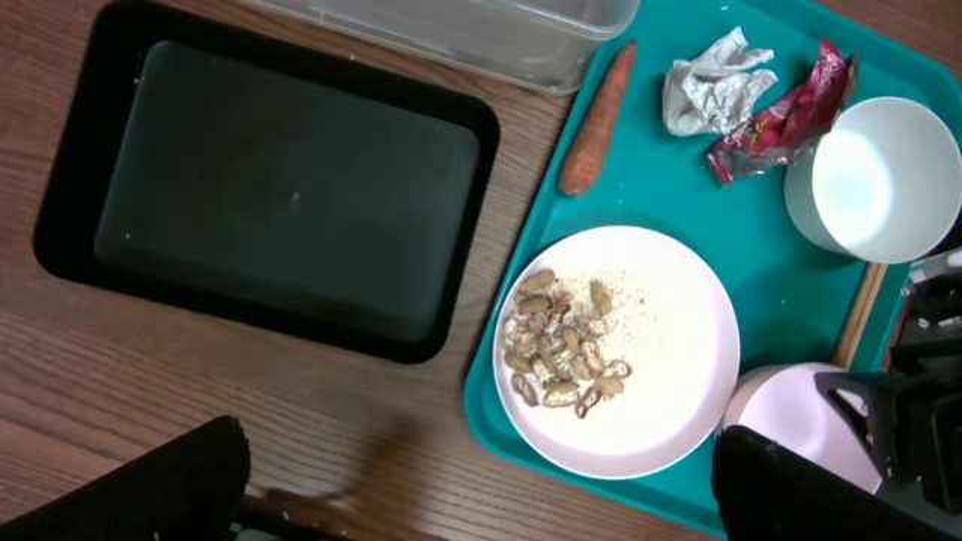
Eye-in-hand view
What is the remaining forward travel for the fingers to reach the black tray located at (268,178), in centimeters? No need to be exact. 27 cm
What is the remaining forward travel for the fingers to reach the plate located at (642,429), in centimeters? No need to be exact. 21 cm
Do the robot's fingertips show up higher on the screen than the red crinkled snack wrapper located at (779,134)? no
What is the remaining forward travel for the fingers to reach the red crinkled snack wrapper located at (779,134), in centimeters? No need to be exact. 31 cm
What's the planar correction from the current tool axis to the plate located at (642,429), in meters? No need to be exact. right 0.12 m / down 0.20 m
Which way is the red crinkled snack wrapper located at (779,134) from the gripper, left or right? right
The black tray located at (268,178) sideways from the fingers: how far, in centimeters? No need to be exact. left 15 cm
